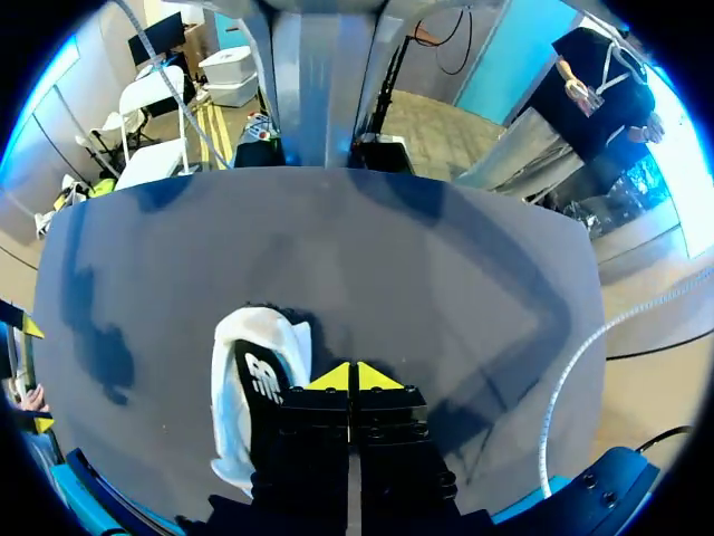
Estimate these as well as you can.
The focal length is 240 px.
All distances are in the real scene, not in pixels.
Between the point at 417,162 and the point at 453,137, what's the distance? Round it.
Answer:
0.55 meters
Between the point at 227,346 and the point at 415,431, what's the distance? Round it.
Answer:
0.17 meters
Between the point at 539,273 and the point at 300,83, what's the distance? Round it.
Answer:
0.65 meters
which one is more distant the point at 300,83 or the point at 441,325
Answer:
the point at 300,83
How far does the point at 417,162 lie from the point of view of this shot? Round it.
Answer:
1.38 meters
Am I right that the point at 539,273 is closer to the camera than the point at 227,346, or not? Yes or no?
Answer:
no
